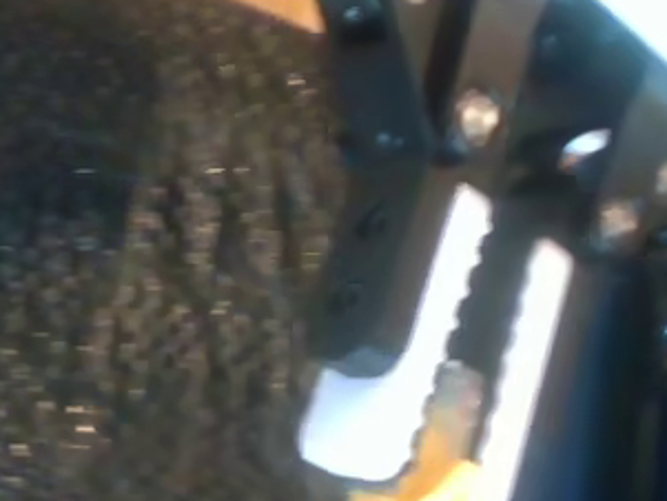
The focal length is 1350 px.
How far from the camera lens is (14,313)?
0.526 meters

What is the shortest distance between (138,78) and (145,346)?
0.372ft

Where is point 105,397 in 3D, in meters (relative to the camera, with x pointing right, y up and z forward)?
(-0.092, -0.059, 0.539)

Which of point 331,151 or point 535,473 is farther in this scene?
point 535,473

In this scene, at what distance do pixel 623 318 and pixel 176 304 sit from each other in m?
0.275

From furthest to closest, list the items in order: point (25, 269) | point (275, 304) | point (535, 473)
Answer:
point (535, 473) > point (275, 304) > point (25, 269)

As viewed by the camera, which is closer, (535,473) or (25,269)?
(25,269)

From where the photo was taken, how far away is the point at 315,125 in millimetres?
610

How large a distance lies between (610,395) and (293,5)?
0.878ft

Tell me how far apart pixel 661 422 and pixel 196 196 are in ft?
0.916

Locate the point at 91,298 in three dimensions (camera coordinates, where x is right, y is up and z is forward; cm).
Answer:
(-9.8, -1.9, 54.3)

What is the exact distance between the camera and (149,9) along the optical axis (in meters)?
0.579

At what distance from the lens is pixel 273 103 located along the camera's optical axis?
0.601 meters

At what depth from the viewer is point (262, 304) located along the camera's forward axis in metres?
0.580

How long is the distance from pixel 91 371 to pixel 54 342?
0.019 m

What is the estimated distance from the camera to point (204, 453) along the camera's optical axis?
1.824 feet

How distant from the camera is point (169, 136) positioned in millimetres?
572

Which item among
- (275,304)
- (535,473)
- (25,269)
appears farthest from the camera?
(535,473)

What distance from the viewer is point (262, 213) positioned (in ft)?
1.927

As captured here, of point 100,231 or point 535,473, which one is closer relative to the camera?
point 100,231

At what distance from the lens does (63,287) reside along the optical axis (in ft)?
1.764

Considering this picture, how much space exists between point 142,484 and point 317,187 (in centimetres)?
15.5

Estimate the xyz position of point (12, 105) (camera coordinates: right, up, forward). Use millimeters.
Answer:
(-129, 58, 541)
